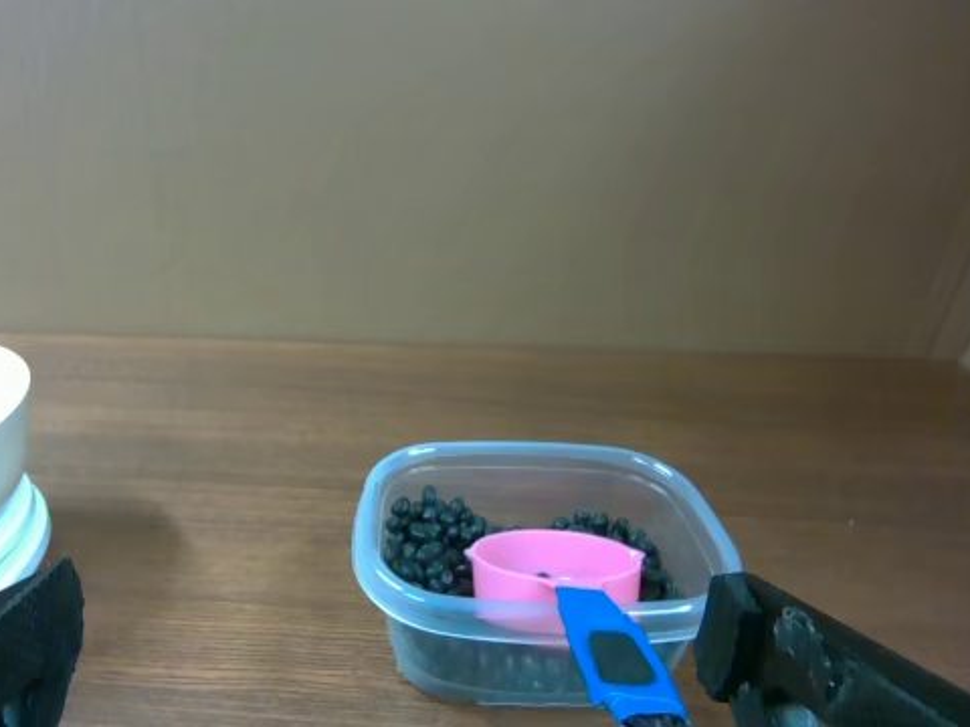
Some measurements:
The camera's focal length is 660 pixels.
<question>The pink scoop, left or right of the fingertips, and how much? I need it in centimetres.</question>
<answer>5.7 right</answer>
<question>fingertips to the pink scoop, forward component along the approach axis only? I need it in centimetres. Leave out the unit.</question>
<answer>17.7</answer>
